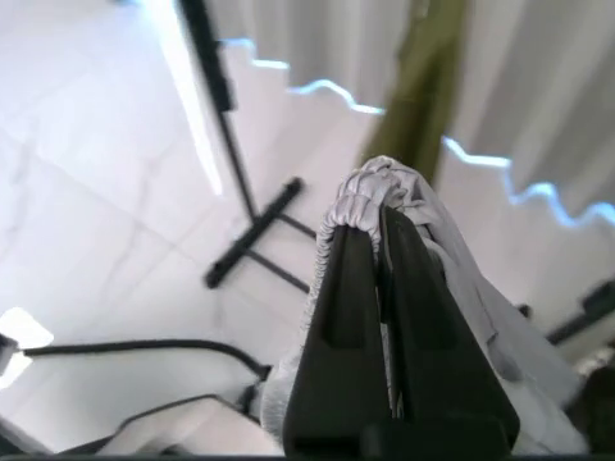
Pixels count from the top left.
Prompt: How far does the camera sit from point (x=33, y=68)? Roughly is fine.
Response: 5ft

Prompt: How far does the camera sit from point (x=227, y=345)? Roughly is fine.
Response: 3ft

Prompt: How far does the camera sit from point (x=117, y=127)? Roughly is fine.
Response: 5ft

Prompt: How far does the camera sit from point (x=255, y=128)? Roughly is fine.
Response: 5ft

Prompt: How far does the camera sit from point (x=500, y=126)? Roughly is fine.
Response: 4ft

